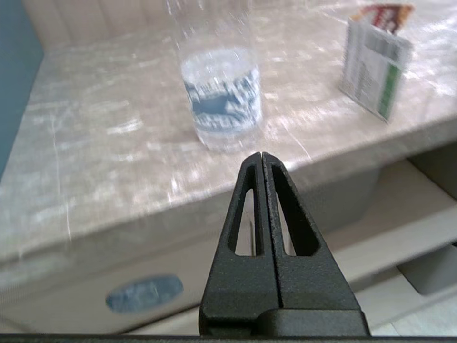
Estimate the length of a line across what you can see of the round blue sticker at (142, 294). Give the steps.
True size ≈ 9.8 cm
Edge pixels: (107, 306), (181, 281)
Size in the image = √((181 - 107)² + (306 - 281)²) = 78 px
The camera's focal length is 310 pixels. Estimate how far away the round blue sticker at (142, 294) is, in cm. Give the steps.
Distance from the camera = focal length × true size / size in the image = 310 × 9.8 / 78 = 38.9 cm
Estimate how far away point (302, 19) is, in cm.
57.4
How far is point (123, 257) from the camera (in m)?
0.338
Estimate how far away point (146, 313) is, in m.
0.453
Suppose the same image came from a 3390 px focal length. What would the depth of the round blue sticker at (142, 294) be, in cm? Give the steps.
Distance from the camera = focal length × true size / size in the image = 3390 × 9.8 / 78 = 425.9 cm
